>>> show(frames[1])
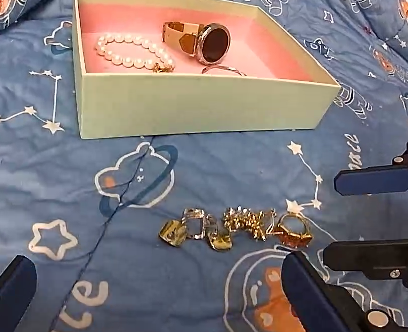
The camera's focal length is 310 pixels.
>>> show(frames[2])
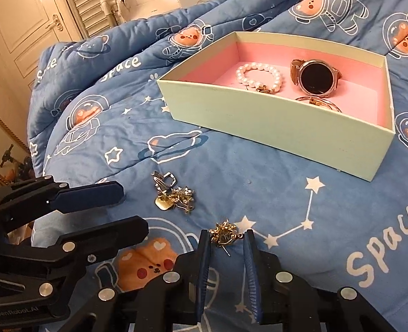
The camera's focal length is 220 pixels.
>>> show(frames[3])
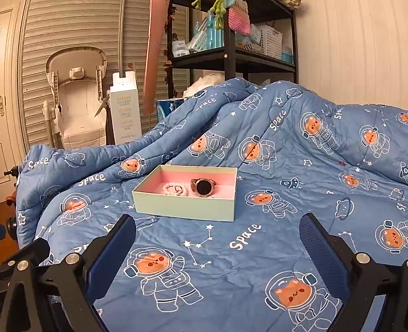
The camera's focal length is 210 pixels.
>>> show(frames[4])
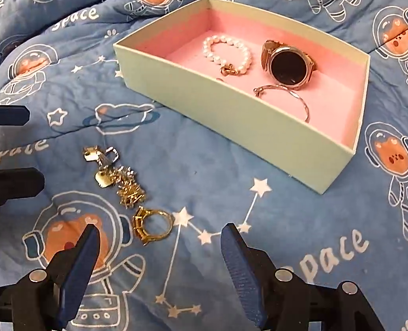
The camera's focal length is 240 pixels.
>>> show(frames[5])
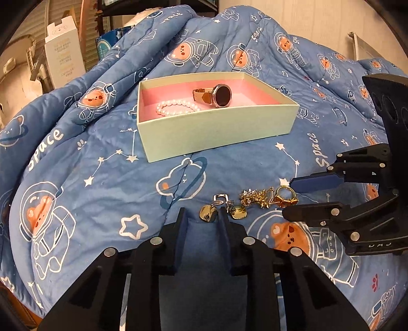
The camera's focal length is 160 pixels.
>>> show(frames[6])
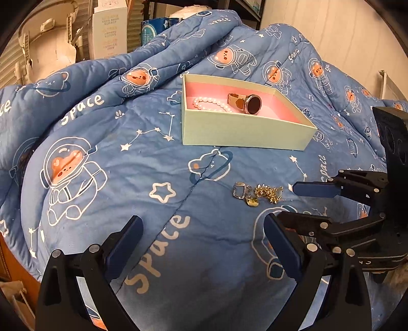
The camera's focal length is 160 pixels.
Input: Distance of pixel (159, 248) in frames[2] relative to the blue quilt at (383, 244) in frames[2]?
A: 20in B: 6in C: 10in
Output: B
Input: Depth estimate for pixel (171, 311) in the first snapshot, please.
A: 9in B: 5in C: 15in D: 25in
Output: B
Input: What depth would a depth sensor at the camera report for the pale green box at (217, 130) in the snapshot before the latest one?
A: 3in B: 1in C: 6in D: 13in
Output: C
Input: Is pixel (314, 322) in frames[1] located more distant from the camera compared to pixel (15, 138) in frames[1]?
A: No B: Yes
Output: A
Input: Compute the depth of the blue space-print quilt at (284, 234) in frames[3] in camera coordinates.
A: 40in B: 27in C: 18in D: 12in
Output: D
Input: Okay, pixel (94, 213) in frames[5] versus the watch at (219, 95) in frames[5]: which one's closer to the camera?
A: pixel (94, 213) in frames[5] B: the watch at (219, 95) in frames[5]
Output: A
